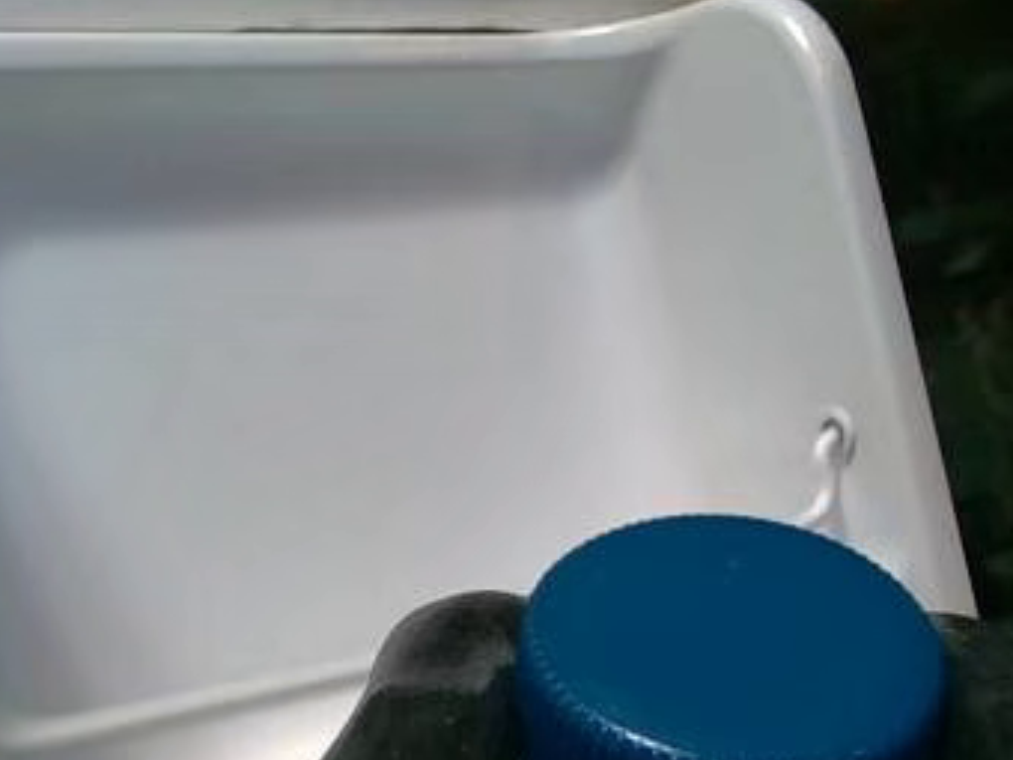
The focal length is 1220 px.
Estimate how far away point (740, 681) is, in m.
0.075
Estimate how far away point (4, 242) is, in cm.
22.6
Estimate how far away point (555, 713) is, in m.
0.073
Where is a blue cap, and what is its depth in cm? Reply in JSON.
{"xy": [734, 678], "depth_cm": 7.5}
